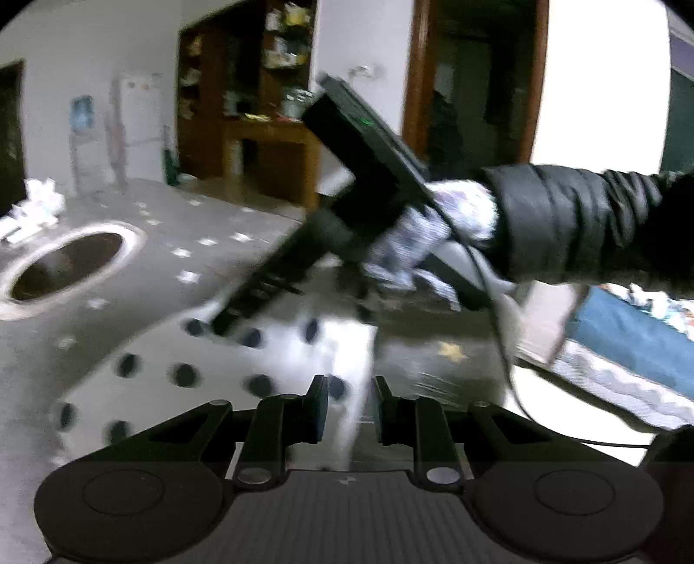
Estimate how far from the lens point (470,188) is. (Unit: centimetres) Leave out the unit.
20.2
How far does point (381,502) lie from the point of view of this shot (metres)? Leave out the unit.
0.052
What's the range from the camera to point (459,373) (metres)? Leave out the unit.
0.259
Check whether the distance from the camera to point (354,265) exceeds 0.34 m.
no
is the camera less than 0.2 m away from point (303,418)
yes
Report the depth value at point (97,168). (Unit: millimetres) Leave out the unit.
2588
